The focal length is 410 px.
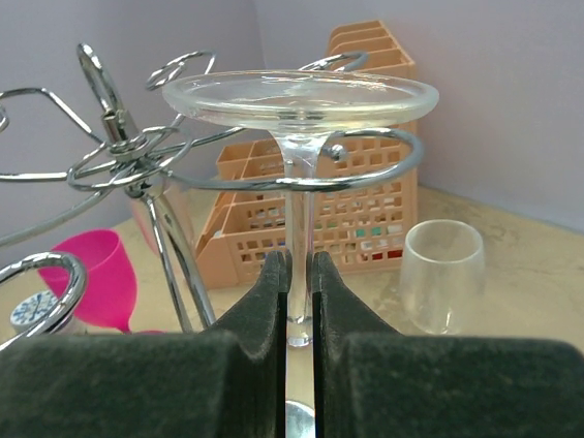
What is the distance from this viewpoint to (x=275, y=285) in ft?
0.356

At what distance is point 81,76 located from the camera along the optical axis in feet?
2.381

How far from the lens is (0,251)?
728mm

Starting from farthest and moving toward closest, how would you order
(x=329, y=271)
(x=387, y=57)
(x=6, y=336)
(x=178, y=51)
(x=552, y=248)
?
(x=178, y=51) > (x=6, y=336) > (x=552, y=248) > (x=387, y=57) > (x=329, y=271)

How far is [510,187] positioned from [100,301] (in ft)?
1.949

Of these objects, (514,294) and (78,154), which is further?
(78,154)

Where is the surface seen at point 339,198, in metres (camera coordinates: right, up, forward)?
(0.060, 0.025, 0.507)

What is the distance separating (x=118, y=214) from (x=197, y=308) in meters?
0.641

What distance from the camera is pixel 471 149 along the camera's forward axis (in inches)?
25.59

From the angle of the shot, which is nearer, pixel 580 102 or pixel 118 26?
pixel 580 102

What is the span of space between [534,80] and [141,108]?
2.255ft

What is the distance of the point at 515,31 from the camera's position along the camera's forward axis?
0.526 m

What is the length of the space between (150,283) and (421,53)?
1.852ft

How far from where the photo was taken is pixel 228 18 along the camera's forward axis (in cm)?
86.9

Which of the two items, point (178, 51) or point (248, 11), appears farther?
point (248, 11)

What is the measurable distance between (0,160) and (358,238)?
611 mm

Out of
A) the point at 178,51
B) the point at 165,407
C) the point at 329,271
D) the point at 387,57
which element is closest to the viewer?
the point at 165,407

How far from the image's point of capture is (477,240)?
310 millimetres

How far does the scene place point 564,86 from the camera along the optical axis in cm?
51.0

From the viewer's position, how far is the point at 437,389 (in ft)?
0.104

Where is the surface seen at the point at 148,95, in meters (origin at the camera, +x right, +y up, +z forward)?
(-0.286, 0.246, 0.811)

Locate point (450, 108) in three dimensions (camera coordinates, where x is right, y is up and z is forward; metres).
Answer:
(0.258, 0.179, 0.650)

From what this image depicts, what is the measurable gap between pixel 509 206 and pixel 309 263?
2.008ft
